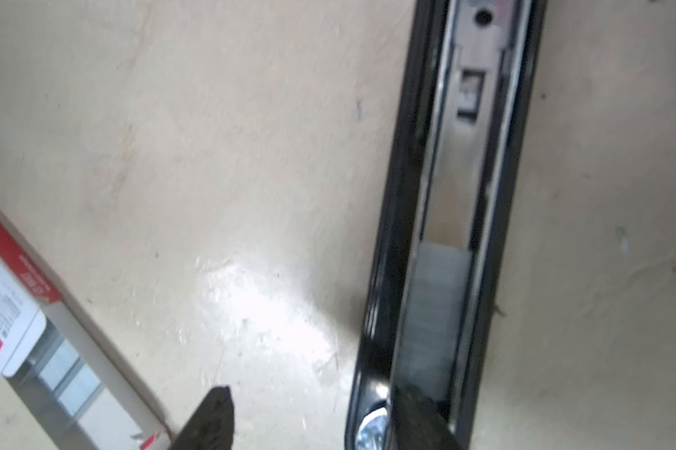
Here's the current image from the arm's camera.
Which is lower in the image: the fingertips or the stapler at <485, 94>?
the fingertips
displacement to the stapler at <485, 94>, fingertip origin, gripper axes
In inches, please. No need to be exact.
2 in to the right / 3 in up / 1 in forward
